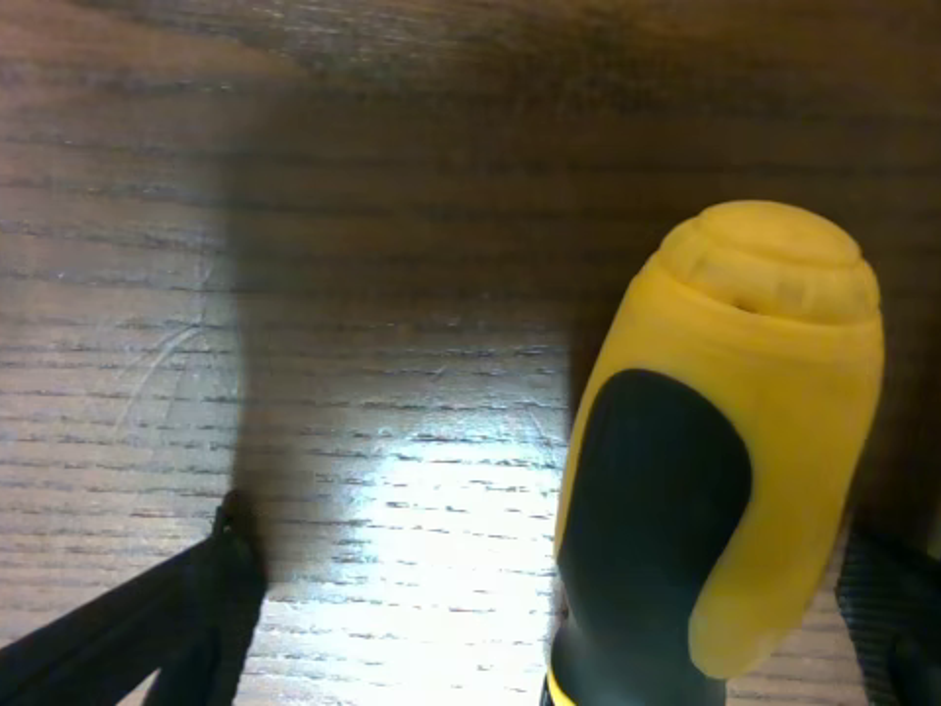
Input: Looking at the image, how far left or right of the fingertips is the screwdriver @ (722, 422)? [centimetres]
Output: right: 1.6
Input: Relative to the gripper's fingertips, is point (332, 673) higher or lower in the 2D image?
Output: lower
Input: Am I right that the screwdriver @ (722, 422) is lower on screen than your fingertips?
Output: no
